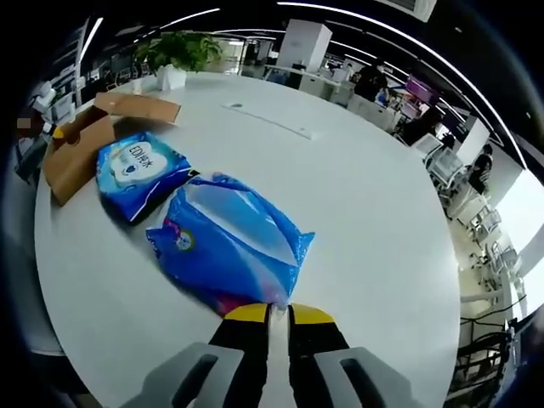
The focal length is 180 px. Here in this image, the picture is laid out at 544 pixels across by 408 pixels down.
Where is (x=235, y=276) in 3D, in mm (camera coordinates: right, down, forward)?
(-28, 37, 109)

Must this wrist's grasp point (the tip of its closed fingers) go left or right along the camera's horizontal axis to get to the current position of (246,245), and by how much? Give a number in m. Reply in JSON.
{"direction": "left", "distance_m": 0.033}

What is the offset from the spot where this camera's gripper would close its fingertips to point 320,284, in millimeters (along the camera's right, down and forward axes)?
(30, 11, 43)

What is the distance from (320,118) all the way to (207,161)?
43.4cm

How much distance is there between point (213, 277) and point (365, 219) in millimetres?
223

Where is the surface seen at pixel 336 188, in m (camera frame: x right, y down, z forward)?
(0.092, -0.049, 0.277)

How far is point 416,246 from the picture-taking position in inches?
9.57

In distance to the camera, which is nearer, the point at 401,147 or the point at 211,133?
the point at 211,133

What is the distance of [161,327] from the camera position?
4.25 inches

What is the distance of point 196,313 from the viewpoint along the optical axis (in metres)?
0.127

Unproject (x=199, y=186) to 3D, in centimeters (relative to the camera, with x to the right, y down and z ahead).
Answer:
(-6.3, -2.6, 13.1)

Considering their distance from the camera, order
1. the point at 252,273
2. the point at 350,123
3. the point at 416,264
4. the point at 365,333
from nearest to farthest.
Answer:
the point at 252,273
the point at 365,333
the point at 416,264
the point at 350,123

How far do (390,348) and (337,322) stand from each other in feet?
0.271

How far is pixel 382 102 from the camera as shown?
2.123 m

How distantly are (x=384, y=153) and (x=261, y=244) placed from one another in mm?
552

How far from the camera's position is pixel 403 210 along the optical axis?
297mm

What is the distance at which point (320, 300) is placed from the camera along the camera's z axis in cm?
15.9

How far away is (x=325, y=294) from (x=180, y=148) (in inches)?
12.13

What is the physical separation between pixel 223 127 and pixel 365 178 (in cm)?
30.8

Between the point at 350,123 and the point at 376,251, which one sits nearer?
the point at 376,251

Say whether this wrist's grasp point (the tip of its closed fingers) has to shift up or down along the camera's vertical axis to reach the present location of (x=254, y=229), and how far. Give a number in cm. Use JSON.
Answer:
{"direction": "up", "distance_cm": 4.9}

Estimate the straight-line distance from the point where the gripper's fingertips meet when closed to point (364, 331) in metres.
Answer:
0.099

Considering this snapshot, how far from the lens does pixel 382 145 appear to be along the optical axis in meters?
0.526

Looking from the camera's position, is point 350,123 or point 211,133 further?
point 350,123

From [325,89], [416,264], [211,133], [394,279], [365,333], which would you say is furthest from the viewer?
[325,89]

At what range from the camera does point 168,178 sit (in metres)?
0.164

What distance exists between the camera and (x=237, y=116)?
0.382m
